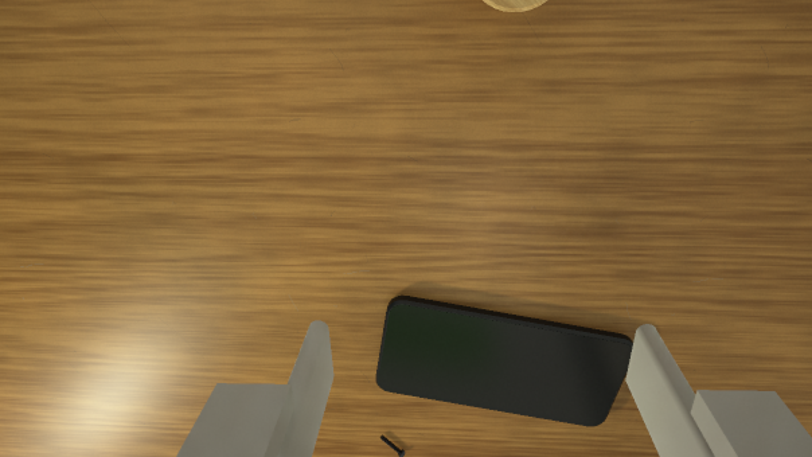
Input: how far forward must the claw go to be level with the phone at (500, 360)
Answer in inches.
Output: 5.3 inches ahead.
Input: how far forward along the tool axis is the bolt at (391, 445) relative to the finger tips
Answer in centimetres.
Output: Approximately 14.3 centimetres.
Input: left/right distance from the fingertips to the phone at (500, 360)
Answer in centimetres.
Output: Roughly 2.7 centimetres right for the phone at (500, 360).
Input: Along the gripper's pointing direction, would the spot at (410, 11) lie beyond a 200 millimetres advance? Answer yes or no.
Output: No
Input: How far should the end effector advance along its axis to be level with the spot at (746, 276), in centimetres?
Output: Roughly 13.9 centimetres.
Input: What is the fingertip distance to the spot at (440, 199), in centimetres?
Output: Around 14.7 centimetres, I'd say.
